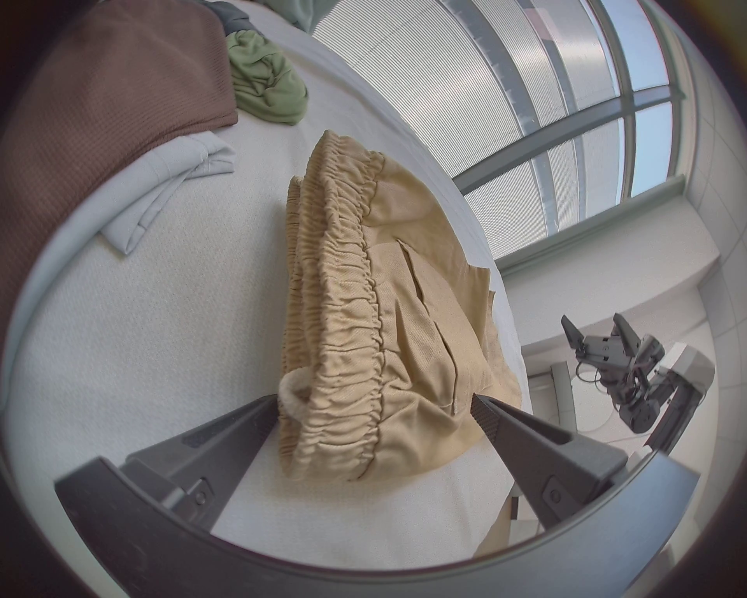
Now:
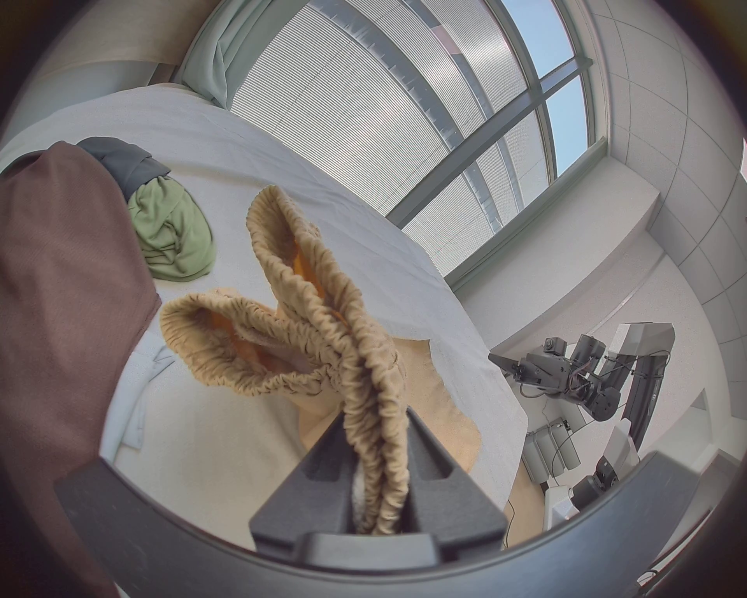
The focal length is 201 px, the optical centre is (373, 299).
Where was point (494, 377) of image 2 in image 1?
[519, 371]
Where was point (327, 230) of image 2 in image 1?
[402, 159]
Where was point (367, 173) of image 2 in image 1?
[436, 135]
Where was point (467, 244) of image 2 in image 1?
[519, 237]
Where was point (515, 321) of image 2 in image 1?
[544, 330]
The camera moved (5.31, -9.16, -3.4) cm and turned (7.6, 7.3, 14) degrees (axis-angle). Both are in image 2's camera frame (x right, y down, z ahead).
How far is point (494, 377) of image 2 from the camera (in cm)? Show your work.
In image 1: (519, 371)
Lens distortion: too large to triangulate
Estimated depth ≈ 75.9 cm
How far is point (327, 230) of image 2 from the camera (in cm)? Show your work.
In image 1: (402, 159)
Lens distortion: too large to triangulate
Estimated depth ≈ 46.8 cm
